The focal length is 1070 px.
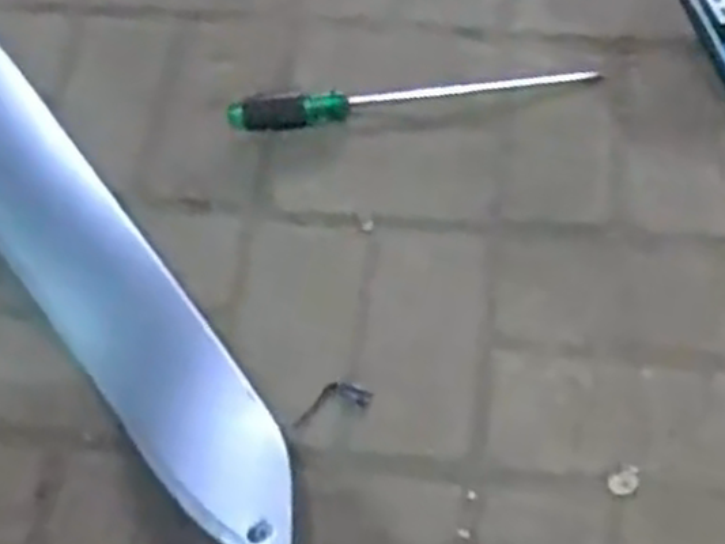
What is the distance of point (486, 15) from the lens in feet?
3.421

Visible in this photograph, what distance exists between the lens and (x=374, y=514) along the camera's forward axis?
81.2 centimetres

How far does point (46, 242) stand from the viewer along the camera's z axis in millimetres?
947

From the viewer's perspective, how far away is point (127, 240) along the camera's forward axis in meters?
0.950

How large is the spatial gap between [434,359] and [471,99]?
0.256m

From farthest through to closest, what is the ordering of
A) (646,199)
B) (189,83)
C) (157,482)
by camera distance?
(189,83) > (646,199) > (157,482)

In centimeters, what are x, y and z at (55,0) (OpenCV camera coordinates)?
(-31.7, -28.3, 111.6)

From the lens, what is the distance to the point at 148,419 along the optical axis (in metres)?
0.858

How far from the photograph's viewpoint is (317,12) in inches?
40.47

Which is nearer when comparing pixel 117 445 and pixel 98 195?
pixel 117 445

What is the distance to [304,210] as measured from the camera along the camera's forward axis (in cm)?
94.5

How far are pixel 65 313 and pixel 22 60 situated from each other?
298mm

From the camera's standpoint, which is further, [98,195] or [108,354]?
[98,195]

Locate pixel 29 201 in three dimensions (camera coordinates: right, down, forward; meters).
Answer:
(-0.294, -0.064, 0.970)

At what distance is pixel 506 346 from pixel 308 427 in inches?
6.78

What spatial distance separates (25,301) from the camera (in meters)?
0.920

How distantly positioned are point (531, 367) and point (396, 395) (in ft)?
0.365

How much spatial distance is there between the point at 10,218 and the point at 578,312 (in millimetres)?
501

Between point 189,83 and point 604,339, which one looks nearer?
point 604,339

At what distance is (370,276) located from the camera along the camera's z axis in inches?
35.60

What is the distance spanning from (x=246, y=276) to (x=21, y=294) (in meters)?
0.188

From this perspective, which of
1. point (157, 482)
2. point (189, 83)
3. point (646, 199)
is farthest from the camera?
point (189, 83)

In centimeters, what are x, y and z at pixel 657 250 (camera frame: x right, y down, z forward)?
(25.2, -1.8, 89.4)
